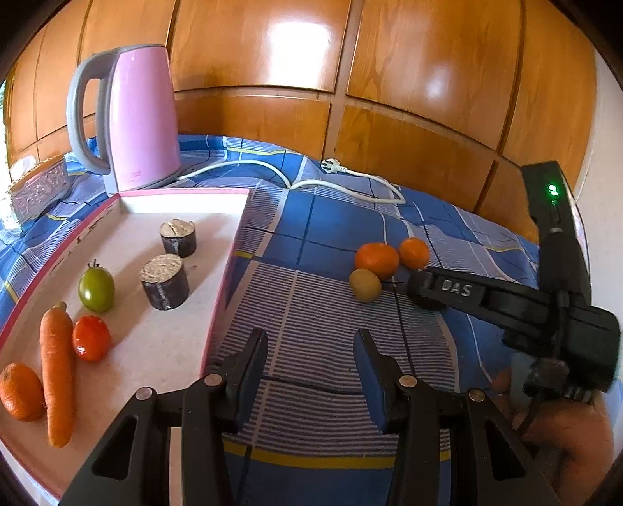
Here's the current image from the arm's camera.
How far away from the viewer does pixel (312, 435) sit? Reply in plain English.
In camera coordinates, pixel (312, 435) has a depth of 11 centimetres.
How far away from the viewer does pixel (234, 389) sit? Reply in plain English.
In camera coordinates, pixel (234, 389) has a depth of 7 centimetres.
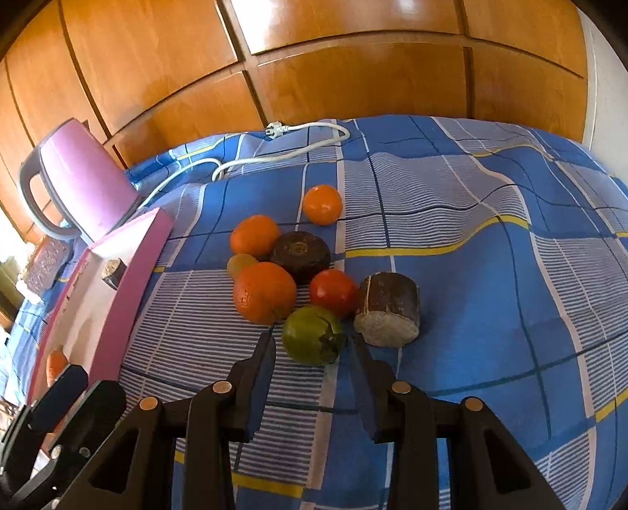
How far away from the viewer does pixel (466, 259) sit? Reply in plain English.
In camera coordinates, pixel (466, 259) has a depth of 15 centimetres.
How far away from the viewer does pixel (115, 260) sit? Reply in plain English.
In camera coordinates, pixel (115, 260) has a depth of 22 centimetres.
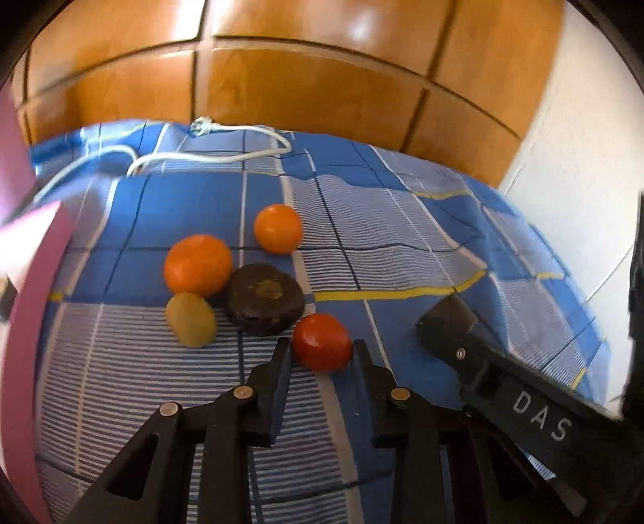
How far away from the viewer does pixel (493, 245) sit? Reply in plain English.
In camera coordinates, pixel (493, 245) has a depth of 27 centimetres.
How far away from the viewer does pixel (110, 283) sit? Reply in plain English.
In camera coordinates, pixel (110, 283) has a depth of 12 centimetres.
